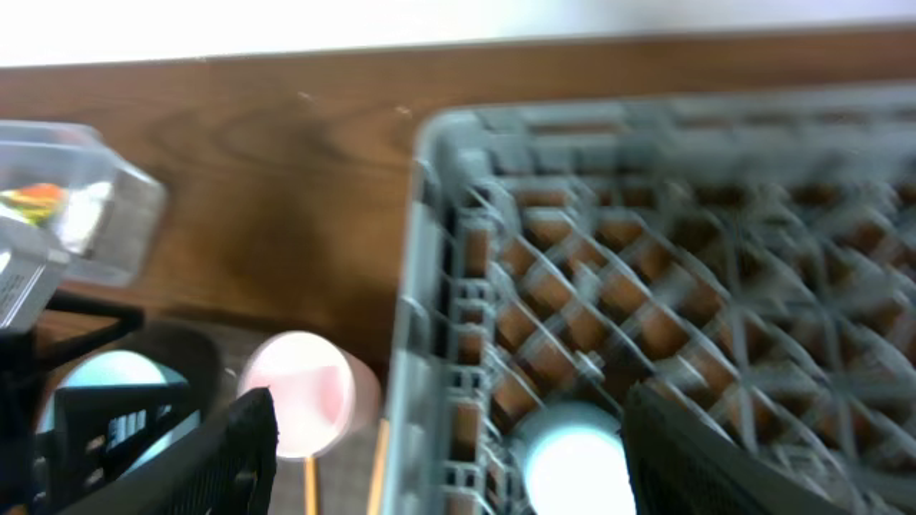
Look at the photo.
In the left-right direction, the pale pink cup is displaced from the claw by nine centimetres to the left.
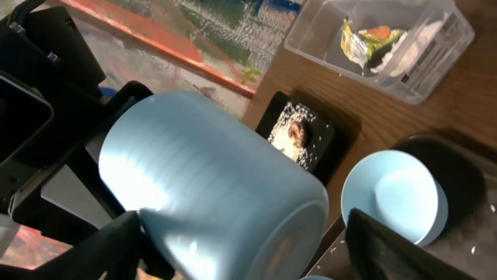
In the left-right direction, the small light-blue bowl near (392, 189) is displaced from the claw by nineteen centimetres to the right.
